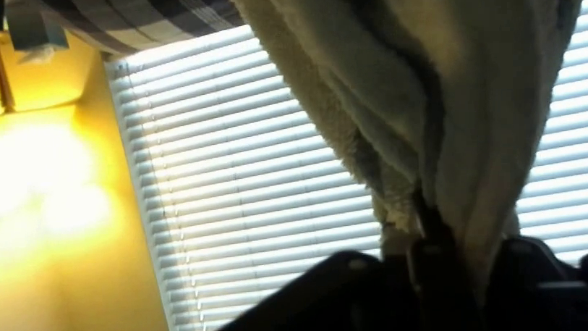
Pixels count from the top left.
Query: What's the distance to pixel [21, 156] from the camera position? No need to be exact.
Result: 6 feet
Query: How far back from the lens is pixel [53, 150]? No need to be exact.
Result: 6 feet
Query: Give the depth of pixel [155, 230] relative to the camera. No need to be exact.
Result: 6 feet
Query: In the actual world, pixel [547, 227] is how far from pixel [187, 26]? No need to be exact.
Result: 3 feet
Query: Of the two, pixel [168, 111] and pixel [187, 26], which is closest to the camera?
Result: pixel [187, 26]
